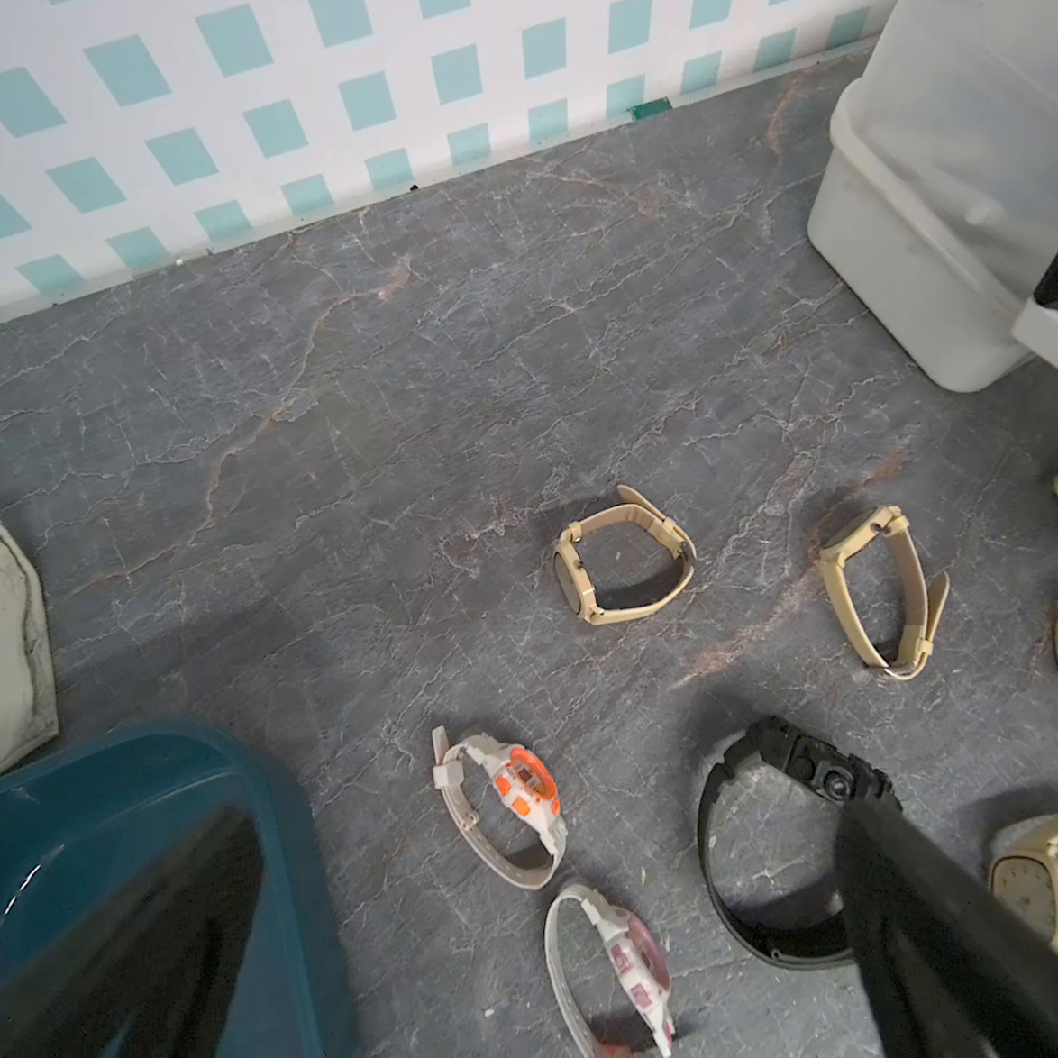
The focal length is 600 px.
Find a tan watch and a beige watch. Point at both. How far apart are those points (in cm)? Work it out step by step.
Tan watch: at (885, 523), depth: about 27.5 cm
Beige watch: at (639, 511), depth: about 30.2 cm
Gap in the image plane: about 10.7 cm
Depth gap = 30.2 - 27.5 = 2.7 cm
Distance = sqrt(gap in the image plane^2 + depth gap^2) = sqrt(10.7^2 + 2.7^2) = 11.0 cm
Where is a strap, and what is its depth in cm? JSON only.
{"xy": [837, 778], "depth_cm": 22.1}
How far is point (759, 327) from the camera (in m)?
0.355
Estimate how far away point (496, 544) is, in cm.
31.6
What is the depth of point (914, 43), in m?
0.275
